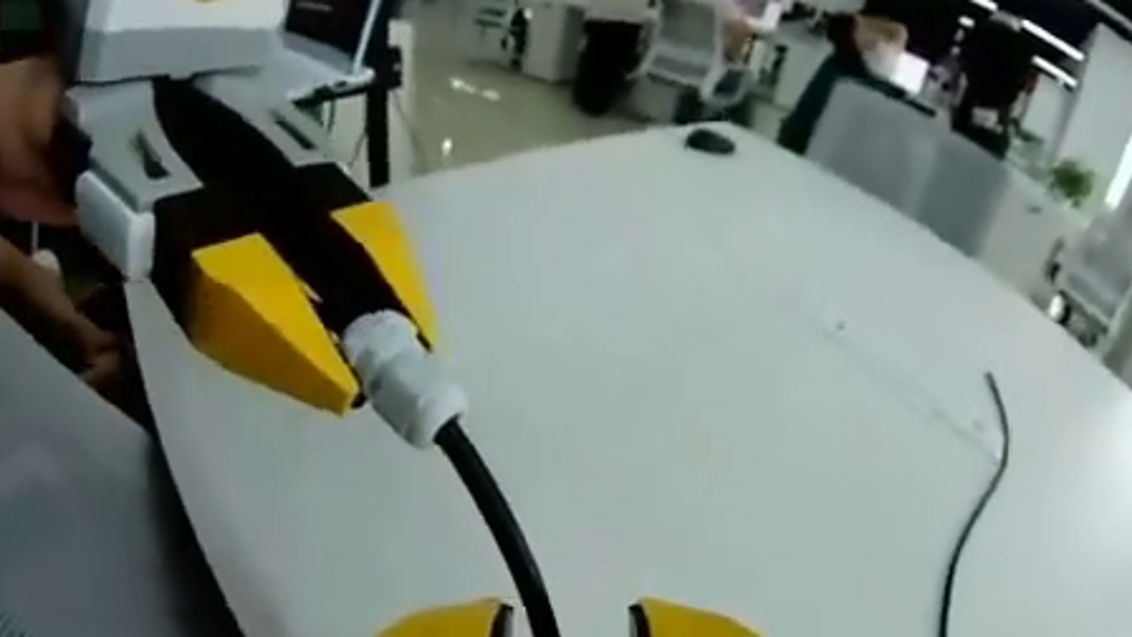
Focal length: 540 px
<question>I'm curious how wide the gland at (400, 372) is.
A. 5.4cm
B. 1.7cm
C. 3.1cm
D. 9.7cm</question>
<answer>B. 1.7cm</answer>
